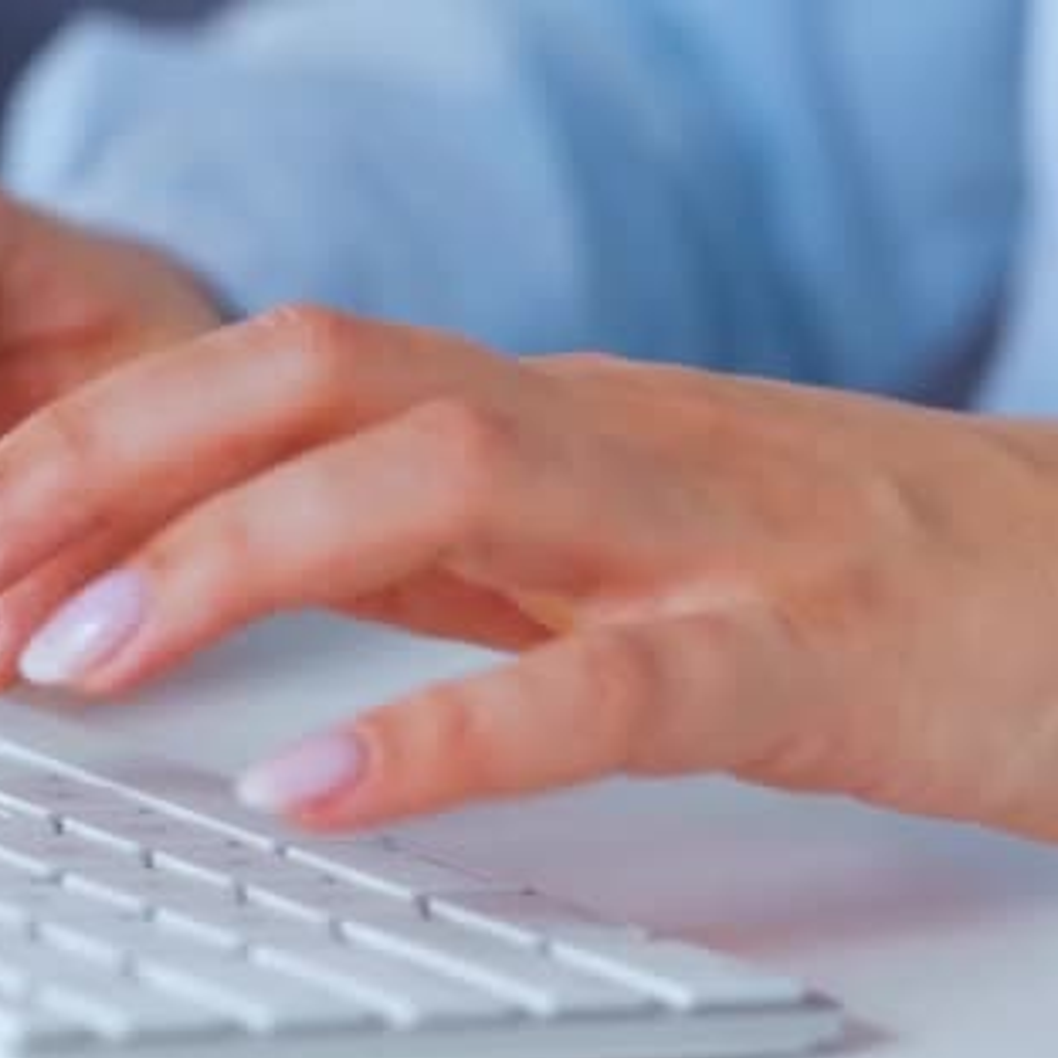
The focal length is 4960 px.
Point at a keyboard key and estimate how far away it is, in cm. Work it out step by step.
Position in the image: (496, 968)
Endpoints: (344, 924), (649, 1005)
Apparent size = √((649 - 344)² + (1005 - 924)²) = 316 px
Actual size ≈ 3.4 cm
Depth = focal length · actual size / apparent size = 4960 · 3.4 / 316 = 53.4 cm
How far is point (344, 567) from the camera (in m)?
0.570
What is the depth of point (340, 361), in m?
0.585
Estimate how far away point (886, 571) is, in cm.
59.6
